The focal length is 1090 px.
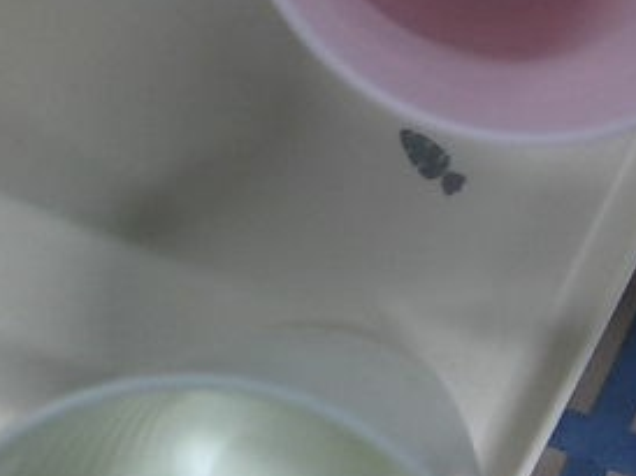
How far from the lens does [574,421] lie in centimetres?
22.4

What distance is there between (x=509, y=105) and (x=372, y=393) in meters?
0.051

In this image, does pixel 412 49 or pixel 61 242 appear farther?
pixel 61 242

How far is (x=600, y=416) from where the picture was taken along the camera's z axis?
0.735 feet

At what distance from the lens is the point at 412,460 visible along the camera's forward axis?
138mm

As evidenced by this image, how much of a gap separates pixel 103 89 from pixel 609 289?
4.18 inches

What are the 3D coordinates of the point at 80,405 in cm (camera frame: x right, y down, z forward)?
(-3.4, 2.4, 16.2)

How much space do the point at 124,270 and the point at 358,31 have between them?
9.3cm

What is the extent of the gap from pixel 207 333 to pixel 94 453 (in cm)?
4.0

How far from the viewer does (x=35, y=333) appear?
0.744 ft

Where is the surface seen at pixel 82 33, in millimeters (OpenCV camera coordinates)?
(-44, -39, 208)

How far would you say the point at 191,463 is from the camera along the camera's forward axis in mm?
218

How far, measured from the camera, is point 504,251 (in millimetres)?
213

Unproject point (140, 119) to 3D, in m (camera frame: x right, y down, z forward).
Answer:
(-0.034, -0.023, 0.212)

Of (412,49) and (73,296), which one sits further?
(73,296)

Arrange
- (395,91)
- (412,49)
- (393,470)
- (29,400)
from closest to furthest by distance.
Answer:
(395,91), (412,49), (393,470), (29,400)

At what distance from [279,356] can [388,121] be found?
0.054m

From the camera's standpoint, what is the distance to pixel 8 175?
0.218 meters

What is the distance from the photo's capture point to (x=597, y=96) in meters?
0.137

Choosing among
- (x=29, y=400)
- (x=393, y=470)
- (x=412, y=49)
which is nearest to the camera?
(x=412, y=49)

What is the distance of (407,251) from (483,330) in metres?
0.023

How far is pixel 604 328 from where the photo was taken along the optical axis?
21.7cm

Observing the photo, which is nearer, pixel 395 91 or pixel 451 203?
pixel 395 91
